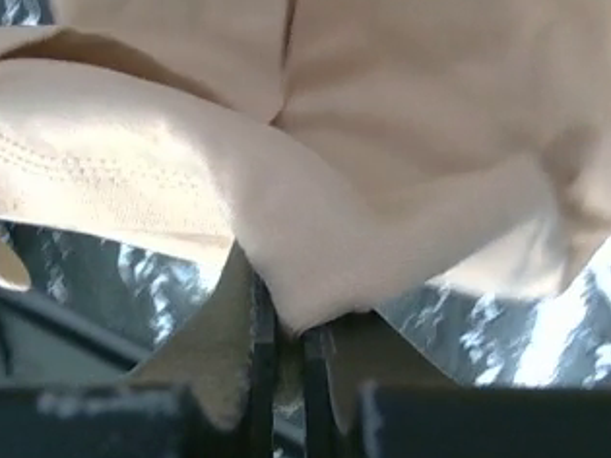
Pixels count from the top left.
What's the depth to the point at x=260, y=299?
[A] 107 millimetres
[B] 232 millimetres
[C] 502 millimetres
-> A
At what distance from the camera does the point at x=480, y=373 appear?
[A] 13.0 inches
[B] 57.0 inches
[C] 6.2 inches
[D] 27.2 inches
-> A
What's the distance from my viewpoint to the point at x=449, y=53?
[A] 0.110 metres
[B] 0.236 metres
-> B
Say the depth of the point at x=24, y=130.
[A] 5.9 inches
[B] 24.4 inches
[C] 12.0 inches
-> A
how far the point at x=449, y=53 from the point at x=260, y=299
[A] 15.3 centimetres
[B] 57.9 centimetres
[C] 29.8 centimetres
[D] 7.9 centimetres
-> A
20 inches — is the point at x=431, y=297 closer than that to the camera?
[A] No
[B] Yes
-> B
